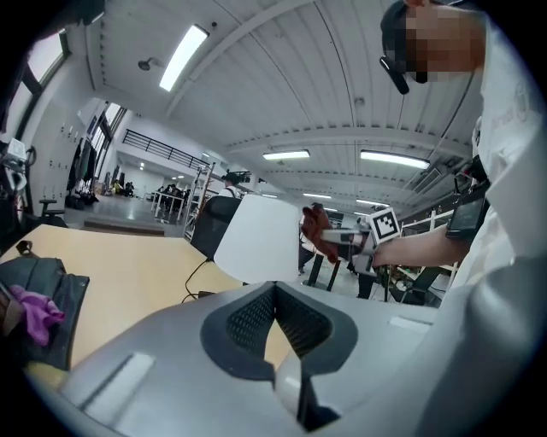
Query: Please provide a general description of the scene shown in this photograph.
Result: The photograph shows a wide-angle view of a large indoor workspace with a high ceiling and bright strip lights. A dark gripper is in the foreground above a light-coloured table, and a person in a white top stands on the right. Racks, equipment and a railing are visible in the background.
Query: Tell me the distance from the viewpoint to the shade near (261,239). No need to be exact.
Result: 254 millimeters.
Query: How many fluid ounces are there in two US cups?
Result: There are 16 US fluid ounces in two US cups.
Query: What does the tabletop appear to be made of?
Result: The tabletop appears to be made of wood or a wood-effect laminate.
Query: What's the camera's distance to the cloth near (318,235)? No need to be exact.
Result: 302 millimeters.
